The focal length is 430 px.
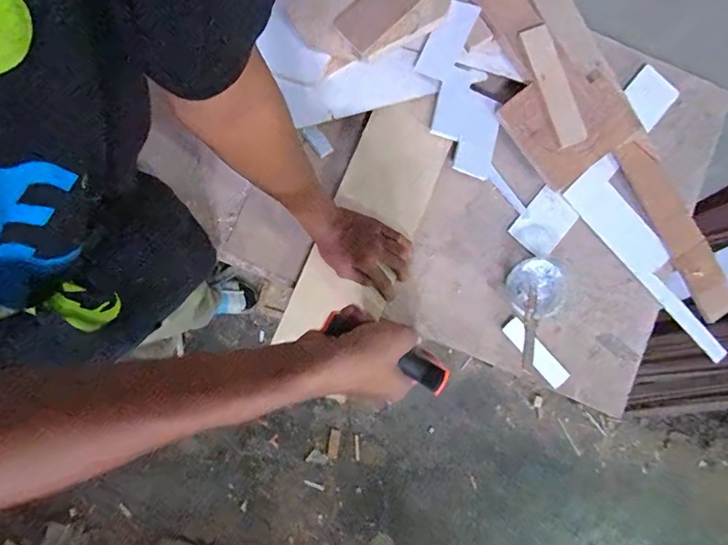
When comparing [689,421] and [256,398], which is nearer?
[256,398]

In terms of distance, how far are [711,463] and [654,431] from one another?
19.8cm

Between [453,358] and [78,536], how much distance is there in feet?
4.071

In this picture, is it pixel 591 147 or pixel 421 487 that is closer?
pixel 591 147

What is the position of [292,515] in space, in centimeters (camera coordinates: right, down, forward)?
(-22.6, 76.1, 133.3)

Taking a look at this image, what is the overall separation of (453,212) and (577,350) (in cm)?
27.7

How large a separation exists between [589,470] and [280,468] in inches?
39.32

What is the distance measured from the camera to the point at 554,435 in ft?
4.612

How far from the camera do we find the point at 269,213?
634 millimetres

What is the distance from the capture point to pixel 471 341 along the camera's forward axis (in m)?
0.638

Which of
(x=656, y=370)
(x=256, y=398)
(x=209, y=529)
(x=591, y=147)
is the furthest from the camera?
(x=209, y=529)

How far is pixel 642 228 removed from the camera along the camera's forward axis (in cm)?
65.7

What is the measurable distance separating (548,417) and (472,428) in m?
0.258

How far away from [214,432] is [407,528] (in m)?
0.679

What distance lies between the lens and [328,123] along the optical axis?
0.632 meters

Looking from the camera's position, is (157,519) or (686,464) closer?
(157,519)

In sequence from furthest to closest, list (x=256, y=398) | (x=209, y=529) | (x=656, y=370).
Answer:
(x=209, y=529) → (x=656, y=370) → (x=256, y=398)

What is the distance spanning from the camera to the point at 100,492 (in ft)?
4.073

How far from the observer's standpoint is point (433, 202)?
0.648m

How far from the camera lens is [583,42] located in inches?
25.28

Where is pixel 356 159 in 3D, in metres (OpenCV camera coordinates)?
(-0.012, -0.173, 0.651)

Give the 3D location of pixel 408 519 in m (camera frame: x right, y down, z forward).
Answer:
(0.138, 0.774, 1.336)

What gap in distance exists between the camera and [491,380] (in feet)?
4.652
